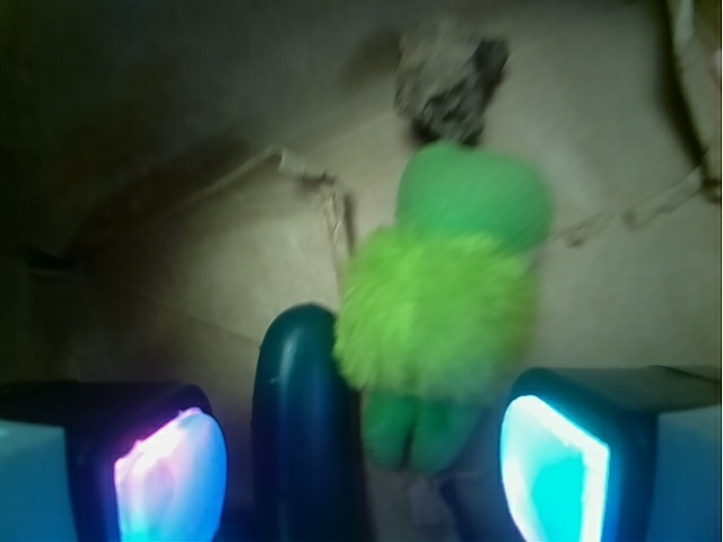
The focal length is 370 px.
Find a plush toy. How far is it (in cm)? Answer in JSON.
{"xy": [435, 321], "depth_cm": 7.2}
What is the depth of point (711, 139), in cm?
9.2
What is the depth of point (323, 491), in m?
0.085
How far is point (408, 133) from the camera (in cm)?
11.9
